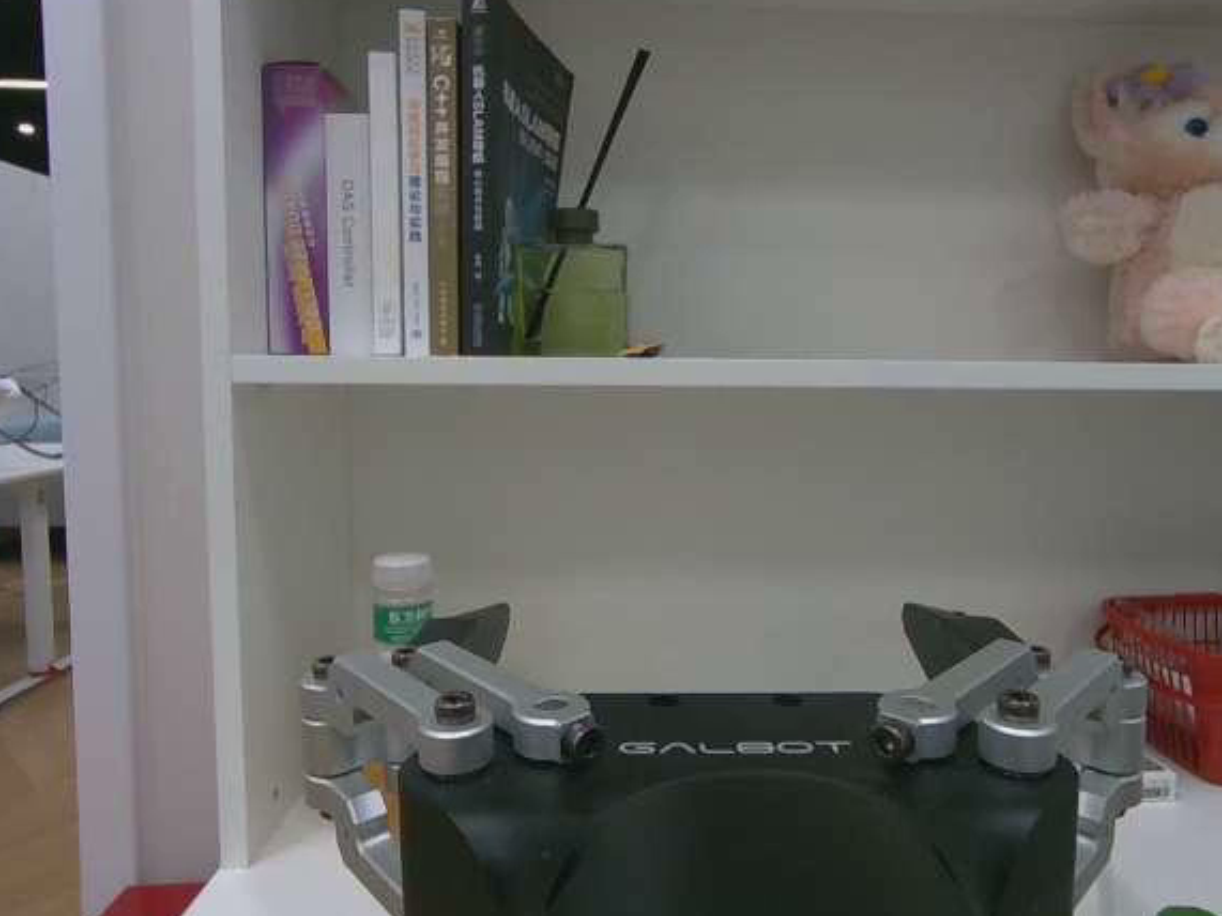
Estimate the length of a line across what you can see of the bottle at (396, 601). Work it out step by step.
True span ≈ 3.7 cm
Endpoints: (375, 601), (431, 601)
Span in the image = 431 - 375 = 56 px
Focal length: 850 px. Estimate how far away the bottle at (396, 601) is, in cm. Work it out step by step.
Distance from the camera = focal length · true span / span in the image = 850 · 3.7 / 56 = 56.2 cm
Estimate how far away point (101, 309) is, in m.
0.756
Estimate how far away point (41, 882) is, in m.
1.727
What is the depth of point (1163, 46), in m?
0.795
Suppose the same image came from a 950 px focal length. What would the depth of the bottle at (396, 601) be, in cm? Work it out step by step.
Distance from the camera = focal length · true span / span in the image = 950 · 3.7 / 56 = 62.8 cm
